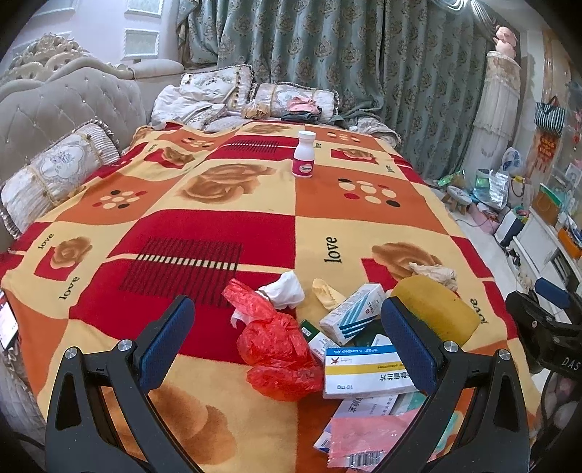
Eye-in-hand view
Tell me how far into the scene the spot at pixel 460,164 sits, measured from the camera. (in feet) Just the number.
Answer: 6.0
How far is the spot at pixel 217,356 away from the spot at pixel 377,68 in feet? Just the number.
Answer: 7.1
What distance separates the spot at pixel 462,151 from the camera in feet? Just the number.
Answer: 5.8
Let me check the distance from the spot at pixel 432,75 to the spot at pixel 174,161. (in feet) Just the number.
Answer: 7.5
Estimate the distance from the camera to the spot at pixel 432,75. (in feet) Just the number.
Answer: 4.5
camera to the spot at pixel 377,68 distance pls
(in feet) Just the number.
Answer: 4.6
